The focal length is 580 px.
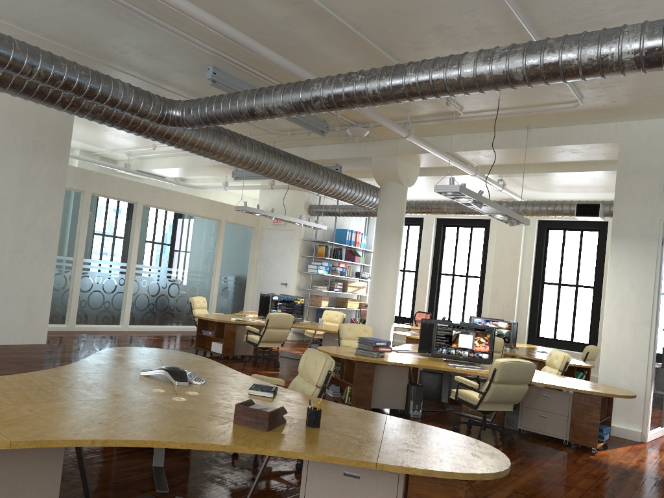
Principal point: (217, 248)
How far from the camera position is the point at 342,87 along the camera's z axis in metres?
5.51

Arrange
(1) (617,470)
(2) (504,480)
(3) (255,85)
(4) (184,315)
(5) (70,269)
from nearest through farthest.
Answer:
(2) (504,480) < (1) (617,470) < (3) (255,85) < (5) (70,269) < (4) (184,315)

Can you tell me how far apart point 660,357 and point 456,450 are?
22.1ft

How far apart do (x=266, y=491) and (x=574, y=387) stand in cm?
465

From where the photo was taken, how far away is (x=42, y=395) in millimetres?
3613

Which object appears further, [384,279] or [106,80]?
[384,279]

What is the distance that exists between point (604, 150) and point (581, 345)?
757 cm

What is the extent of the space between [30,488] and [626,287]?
838 cm

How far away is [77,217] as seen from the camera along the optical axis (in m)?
12.4

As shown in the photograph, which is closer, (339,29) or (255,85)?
(339,29)

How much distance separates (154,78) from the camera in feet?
28.6

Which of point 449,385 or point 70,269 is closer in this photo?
point 449,385

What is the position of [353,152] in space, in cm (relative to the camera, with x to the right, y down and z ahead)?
(266, -188, 1123)

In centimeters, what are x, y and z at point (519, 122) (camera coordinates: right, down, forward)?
(464, -195, 884)

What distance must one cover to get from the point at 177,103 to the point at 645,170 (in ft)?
21.6

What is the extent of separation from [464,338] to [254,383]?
4.48 meters

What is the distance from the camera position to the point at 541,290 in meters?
15.2

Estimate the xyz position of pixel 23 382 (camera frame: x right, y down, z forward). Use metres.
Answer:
(-1.32, 0.91, 3.92)

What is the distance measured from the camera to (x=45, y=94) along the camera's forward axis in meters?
6.49

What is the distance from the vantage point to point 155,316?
14.2 metres

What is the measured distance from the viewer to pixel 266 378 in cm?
553

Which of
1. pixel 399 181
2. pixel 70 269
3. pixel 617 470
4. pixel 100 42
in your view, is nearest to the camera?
pixel 617 470

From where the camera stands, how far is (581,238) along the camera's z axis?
48.3 feet
